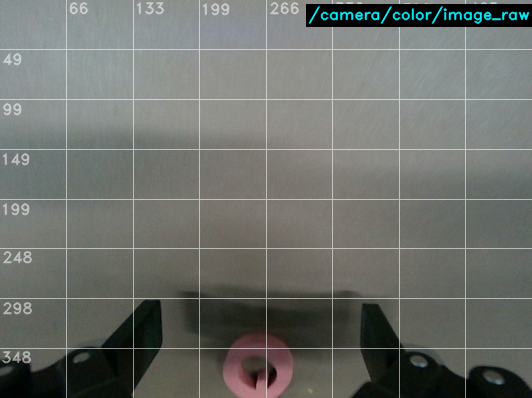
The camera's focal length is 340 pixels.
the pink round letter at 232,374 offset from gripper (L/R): left 1.3 centimetres
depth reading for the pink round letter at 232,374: 15.9 centimetres
